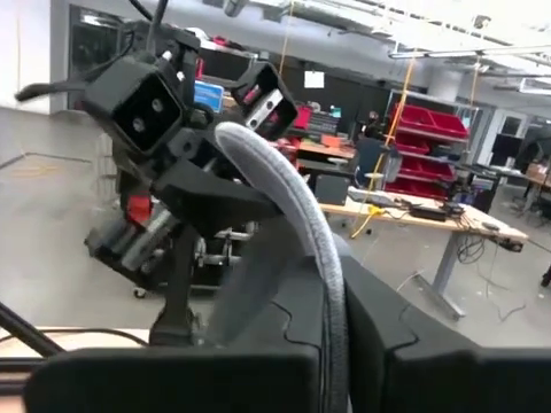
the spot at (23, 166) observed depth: 14 ft
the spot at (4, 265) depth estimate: 8 ft
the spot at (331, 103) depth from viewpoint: 19 ft
